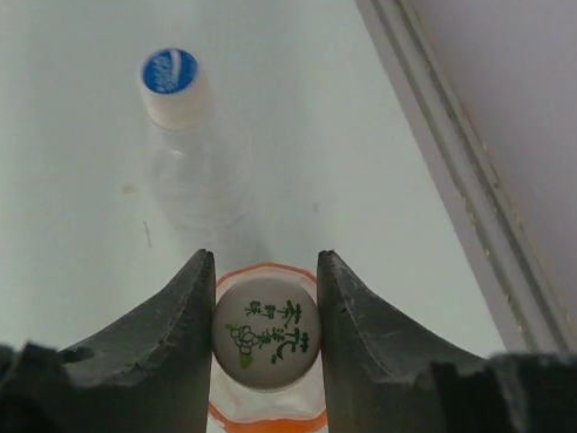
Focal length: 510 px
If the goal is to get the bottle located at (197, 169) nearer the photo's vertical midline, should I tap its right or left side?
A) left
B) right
A
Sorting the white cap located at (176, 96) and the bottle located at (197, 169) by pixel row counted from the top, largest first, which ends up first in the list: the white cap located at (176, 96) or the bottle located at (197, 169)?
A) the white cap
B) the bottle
B
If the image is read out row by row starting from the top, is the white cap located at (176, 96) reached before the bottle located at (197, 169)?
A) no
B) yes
B
